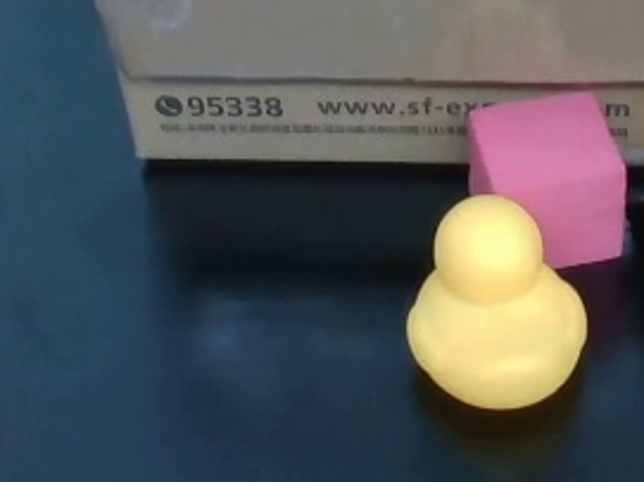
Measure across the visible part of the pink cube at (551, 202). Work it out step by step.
True size ≈ 4.8 cm
Edges: (536, 98), (561, 267)
Apparent size = √((561 − 536)² + (267 − 98)²) = 171 px
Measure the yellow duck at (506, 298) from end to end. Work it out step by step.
True size ≈ 5.0 cm
Edges: (470, 404), (533, 220)
Apparent size = √((533 − 470)² + (404 − 220)²) = 194 px
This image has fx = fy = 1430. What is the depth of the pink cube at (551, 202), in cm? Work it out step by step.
Depth = focal length × true size ÷ apparent size = 1430 × 4.8 ÷ 171 = 40.1 cm
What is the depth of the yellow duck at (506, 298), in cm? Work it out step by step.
Depth = focal length × true size ÷ apparent size = 1430 × 5.0 ÷ 194 = 36.9 cm
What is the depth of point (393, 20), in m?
0.39
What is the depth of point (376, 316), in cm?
39.5
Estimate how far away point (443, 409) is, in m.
0.37
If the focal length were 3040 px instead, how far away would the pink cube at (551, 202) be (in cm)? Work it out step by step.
Depth = focal length × true size ÷ apparent size = 3040 × 4.8 ÷ 171 = 85.3 cm
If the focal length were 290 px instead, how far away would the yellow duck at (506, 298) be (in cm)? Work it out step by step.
Depth = focal length × true size ÷ apparent size = 290 × 5.0 ÷ 194 = 7.5 cm
